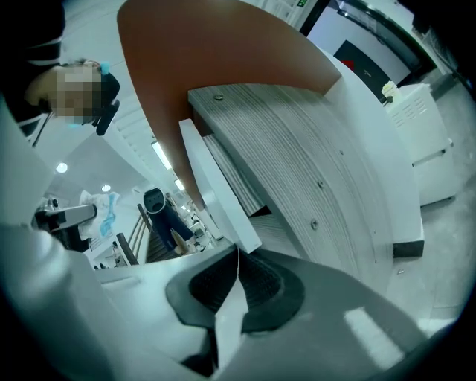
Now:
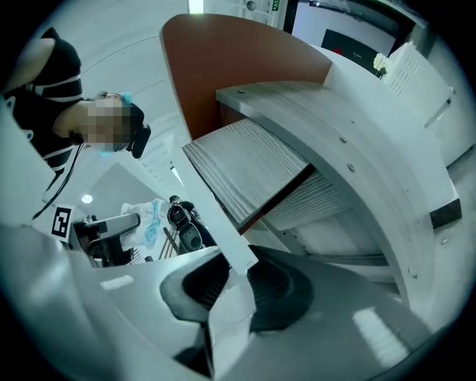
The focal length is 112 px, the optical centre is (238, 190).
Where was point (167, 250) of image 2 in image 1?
[140, 228]
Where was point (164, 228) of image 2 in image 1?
[139, 205]
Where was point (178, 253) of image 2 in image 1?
[150, 232]
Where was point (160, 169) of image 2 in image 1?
[140, 142]
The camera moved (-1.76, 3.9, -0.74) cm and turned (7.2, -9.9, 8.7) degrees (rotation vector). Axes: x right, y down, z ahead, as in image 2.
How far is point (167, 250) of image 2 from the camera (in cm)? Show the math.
Same point in image 1: (140, 228)
Lens distortion: too large to triangulate
Depth ≈ 328.0 cm
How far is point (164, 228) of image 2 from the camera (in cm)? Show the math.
Same point in image 1: (139, 205)
Lens distortion: too large to triangulate
Depth ≈ 424.6 cm
